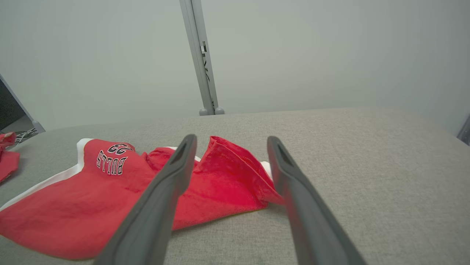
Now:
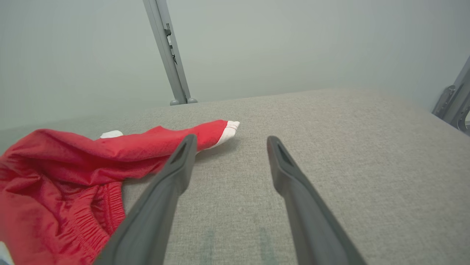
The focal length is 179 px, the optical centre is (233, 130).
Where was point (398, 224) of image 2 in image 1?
[413, 232]
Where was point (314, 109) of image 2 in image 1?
[339, 127]
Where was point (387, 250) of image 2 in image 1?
[401, 251]
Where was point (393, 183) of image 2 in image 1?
[410, 197]
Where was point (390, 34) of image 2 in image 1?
[416, 55]
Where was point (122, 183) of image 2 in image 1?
hidden
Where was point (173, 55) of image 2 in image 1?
[206, 69]
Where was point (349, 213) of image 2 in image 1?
[370, 220]
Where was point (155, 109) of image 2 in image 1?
[193, 118]
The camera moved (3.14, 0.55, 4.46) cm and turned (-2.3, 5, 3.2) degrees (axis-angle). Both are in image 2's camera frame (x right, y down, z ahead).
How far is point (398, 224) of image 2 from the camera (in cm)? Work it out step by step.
Match in image 1: (413, 232)
Lens distortion: too large to triangulate
Depth ≈ 14.9 cm
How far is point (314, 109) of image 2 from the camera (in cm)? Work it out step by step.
Match in image 1: (339, 127)
Lens distortion: small
With the camera's turn undone = (339, 127) rotated by (2.3, -5, -3.2) degrees = (319, 115)
Shift in y = 115 − 109 = 6 px, too small to triangulate
Depth ≈ 31.3 cm
